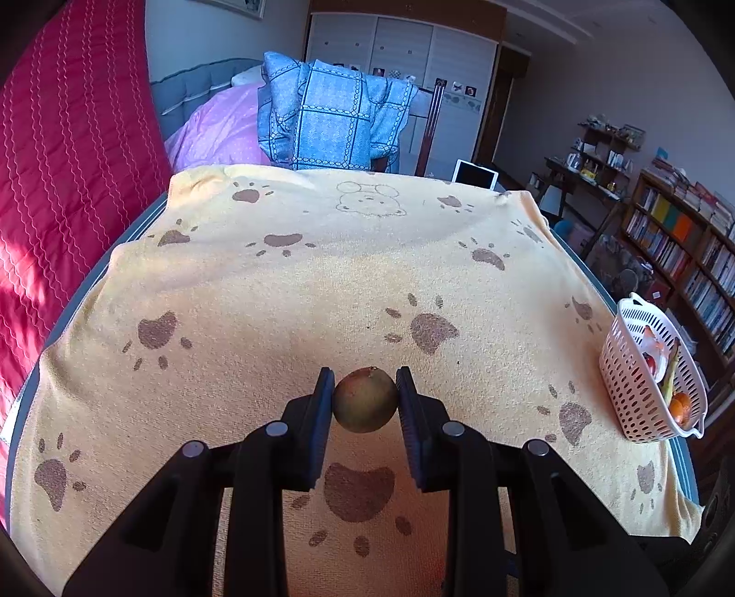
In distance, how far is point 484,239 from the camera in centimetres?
35.4

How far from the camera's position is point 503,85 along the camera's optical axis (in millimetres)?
3587

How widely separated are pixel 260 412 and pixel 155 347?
0.109m

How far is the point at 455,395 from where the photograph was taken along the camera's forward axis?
0.195m

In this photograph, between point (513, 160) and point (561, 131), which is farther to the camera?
point (513, 160)

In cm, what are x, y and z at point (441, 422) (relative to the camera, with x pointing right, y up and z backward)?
(2.5, -3.8, -8.4)

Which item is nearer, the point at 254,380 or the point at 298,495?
the point at 298,495

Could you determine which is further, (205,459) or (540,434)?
(540,434)

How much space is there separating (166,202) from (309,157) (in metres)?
0.325

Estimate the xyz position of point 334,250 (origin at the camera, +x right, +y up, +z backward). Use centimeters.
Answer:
(-3.1, 5.3, -27.8)

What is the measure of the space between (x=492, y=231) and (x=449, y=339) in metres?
0.231

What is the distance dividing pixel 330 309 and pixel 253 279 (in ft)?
0.249

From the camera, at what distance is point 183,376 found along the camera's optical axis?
17.1 cm

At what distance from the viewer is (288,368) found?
19.2 cm

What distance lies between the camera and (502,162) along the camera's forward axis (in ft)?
13.635

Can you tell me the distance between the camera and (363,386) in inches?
4.34

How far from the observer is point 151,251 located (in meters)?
0.248
